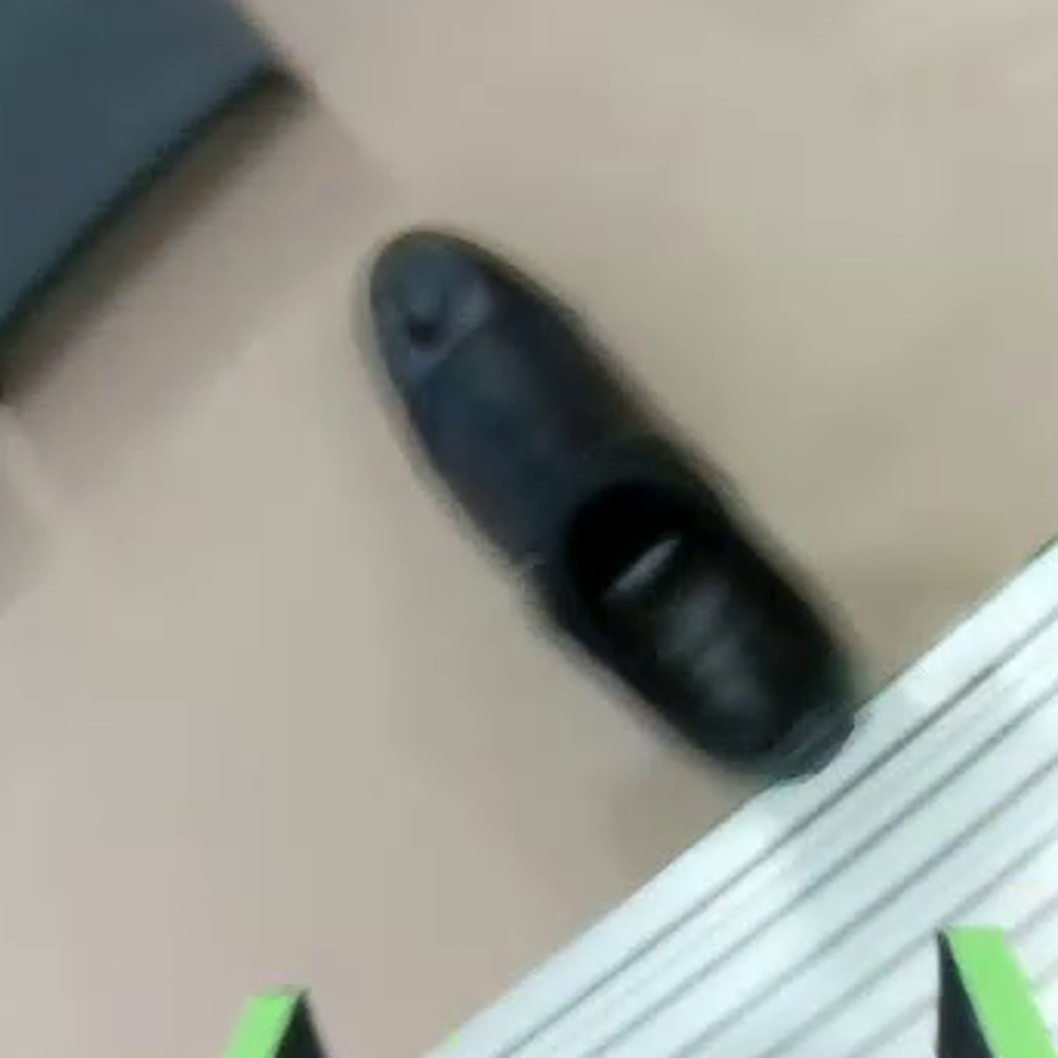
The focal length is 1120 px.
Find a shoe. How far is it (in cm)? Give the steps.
Pixel: (624, 541)
Opposite edges: (521, 572), (679, 444)
Size in pixels = √((679 − 521)² + (572 − 444)²) = 203 px
True size ≈ 6.8 cm
Distance from the camera = focal length × true size ÷ size in pixels = 1120 × 6.8 ÷ 203 = 37.5 cm
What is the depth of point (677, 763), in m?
0.46
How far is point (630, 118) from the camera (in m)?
0.45
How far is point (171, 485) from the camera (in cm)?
49.3
